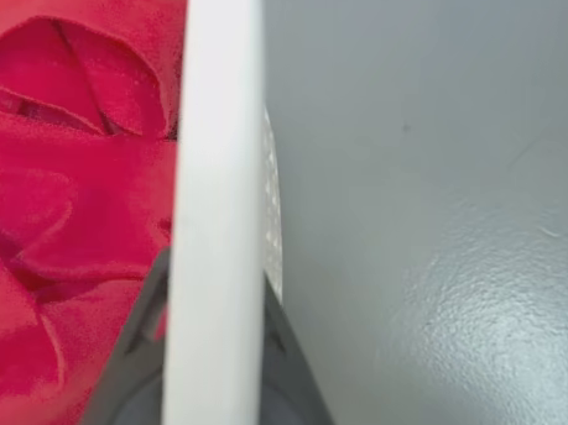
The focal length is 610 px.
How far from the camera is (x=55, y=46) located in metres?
0.157

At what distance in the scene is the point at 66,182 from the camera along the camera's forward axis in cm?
16.2

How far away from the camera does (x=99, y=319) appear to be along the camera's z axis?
149mm

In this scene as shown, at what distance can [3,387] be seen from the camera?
0.146 m

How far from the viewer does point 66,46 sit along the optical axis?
0.158 metres

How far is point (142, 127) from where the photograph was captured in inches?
6.54

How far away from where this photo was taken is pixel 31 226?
0.157m

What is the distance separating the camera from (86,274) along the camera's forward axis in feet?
0.513
